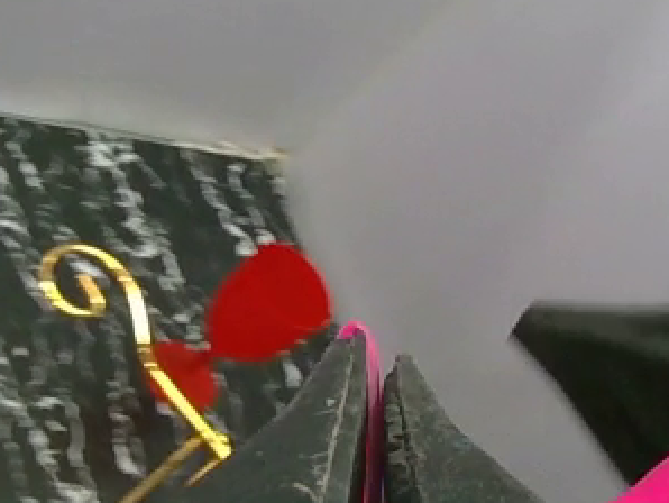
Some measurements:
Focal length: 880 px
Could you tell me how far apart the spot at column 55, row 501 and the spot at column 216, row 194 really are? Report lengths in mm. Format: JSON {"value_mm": 443}
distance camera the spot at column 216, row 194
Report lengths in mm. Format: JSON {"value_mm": 1019}
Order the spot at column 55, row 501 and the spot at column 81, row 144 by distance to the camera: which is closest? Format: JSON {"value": "spot at column 55, row 501"}
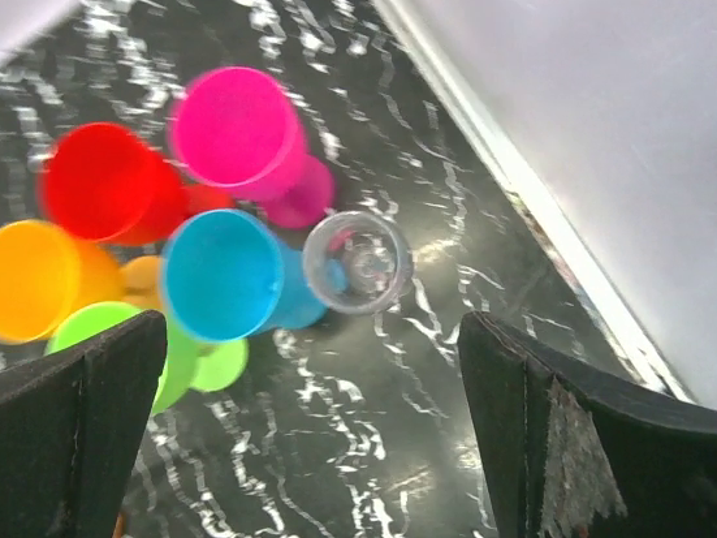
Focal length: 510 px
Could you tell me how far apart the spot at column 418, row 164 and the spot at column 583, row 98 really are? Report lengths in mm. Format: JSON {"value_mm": 179}
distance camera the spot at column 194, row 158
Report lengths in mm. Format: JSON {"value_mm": 345}
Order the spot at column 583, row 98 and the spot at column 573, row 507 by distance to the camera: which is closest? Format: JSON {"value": "spot at column 573, row 507"}
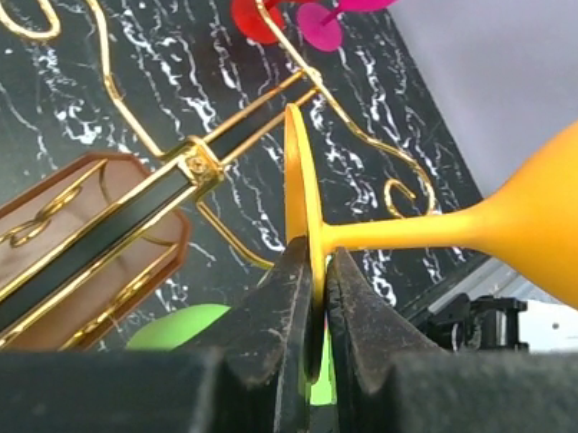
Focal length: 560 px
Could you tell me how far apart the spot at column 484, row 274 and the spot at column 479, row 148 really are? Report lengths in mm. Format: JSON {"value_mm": 199}
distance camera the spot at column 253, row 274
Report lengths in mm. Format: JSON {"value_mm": 598}
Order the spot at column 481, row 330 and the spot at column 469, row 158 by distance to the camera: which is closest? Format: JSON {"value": "spot at column 481, row 330"}
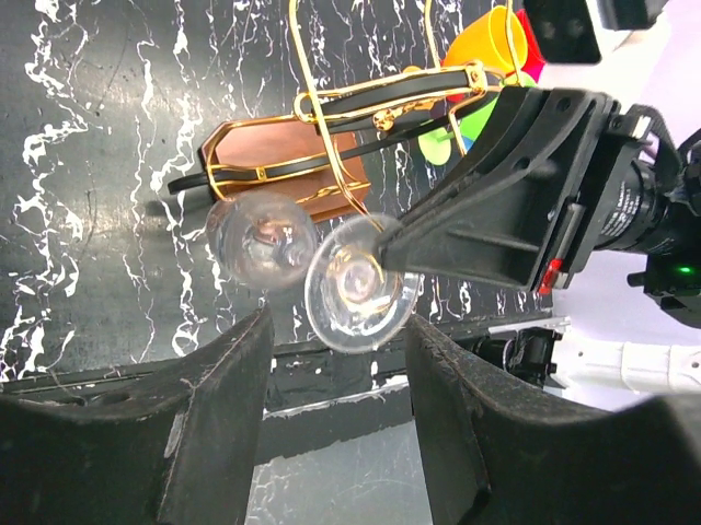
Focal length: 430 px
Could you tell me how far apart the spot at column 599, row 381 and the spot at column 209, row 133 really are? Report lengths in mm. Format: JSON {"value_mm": 566}
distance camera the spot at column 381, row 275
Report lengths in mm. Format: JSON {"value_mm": 213}
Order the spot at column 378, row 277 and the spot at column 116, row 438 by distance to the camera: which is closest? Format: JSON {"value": "spot at column 116, row 438"}
